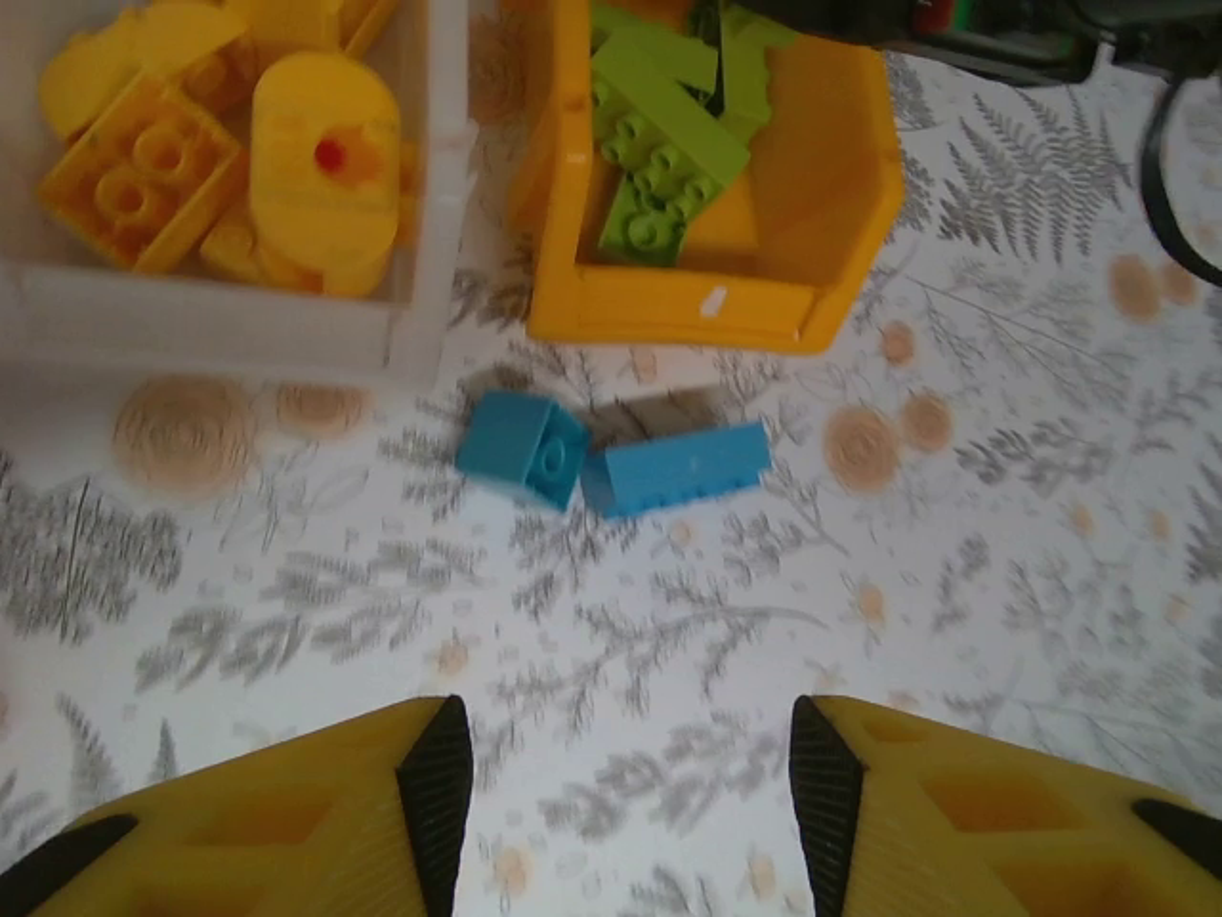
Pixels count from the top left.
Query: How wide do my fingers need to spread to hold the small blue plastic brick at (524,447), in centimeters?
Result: 4.1 cm.
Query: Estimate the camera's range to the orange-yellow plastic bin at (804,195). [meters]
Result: 0.285 m.
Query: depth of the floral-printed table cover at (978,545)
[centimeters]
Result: 34.4 cm.
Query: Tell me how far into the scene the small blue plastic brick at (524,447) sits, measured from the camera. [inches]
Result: 9.5 in.
